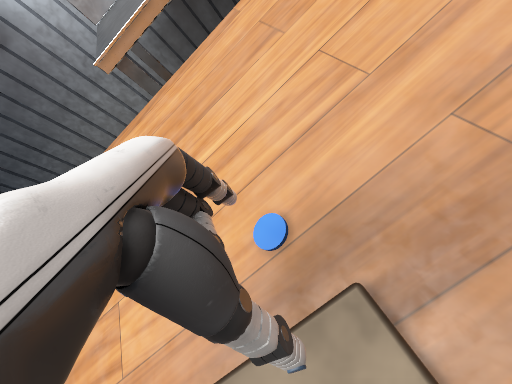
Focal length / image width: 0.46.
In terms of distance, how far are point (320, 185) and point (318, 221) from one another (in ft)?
0.179

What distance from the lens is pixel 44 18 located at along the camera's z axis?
6.192 ft

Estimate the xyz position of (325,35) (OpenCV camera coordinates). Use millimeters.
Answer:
(137, -308, 484)

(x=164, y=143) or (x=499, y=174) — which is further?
(x=499, y=174)

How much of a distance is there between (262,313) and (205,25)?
2801 millimetres

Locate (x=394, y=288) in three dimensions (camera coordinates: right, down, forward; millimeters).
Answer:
(146, 102, 259)

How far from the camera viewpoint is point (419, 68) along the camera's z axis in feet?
1.131

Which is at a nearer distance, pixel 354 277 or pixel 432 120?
pixel 354 277

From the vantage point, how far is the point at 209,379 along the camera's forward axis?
13.08 inches

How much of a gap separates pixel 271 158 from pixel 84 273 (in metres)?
0.378

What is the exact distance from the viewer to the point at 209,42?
78.3cm

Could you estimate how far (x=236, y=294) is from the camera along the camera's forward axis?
0.410 feet

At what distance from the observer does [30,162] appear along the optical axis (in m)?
2.497

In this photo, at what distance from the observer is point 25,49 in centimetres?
195.4

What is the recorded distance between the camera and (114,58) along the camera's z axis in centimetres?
106.3

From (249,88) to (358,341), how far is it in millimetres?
507

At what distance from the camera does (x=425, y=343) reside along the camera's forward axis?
23.0 cm

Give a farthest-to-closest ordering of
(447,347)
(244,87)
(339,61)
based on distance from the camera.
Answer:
1. (244,87)
2. (339,61)
3. (447,347)

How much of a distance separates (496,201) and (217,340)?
0.289 metres

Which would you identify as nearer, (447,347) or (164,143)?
(164,143)

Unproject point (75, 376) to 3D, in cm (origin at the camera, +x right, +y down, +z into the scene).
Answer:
(-35.8, 36.6, 48.9)

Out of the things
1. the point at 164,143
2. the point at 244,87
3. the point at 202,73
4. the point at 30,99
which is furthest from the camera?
the point at 30,99
